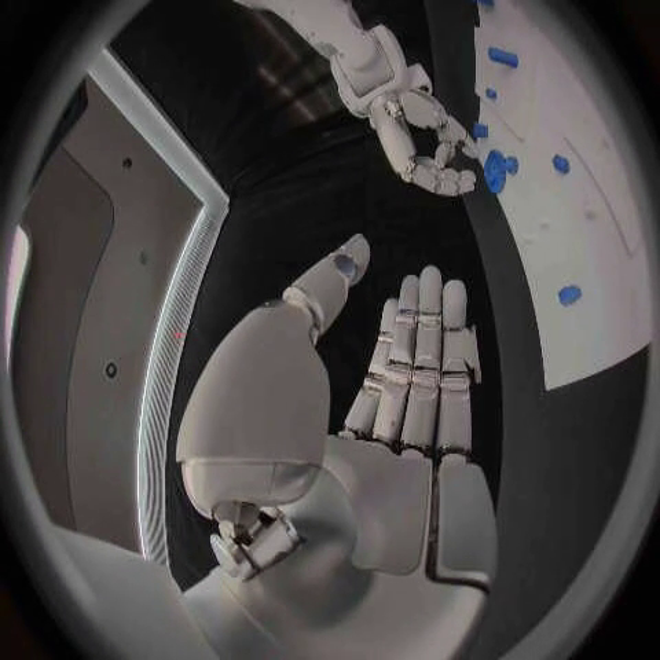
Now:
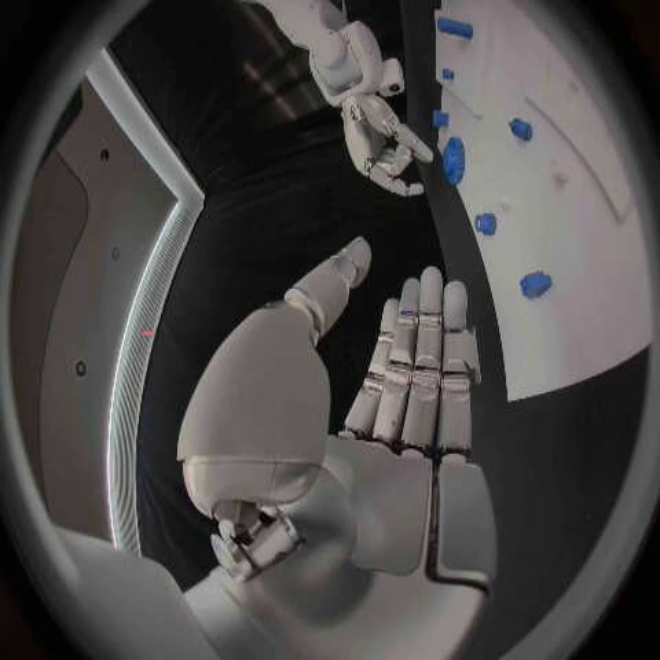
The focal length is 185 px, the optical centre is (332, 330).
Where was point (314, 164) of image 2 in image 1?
[339, 164]
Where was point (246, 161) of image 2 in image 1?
[270, 164]
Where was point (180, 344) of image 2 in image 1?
[211, 344]
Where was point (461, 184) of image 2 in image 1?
[502, 195]
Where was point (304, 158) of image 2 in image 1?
[328, 159]
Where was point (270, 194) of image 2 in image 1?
[296, 196]
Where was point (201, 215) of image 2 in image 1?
[227, 218]
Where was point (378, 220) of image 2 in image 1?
[408, 220]
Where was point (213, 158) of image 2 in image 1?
[237, 163]
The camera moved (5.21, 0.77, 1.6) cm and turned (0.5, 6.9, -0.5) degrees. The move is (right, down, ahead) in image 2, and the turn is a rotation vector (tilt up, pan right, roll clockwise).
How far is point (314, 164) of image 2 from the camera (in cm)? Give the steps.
Match in image 1: (339, 164)
Lens distortion: too large to triangulate
Estimated depth ≈ 119.4 cm
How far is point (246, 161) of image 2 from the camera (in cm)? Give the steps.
Match in image 1: (270, 164)
Lens distortion: too large to triangulate
Estimated depth ≈ 132.5 cm
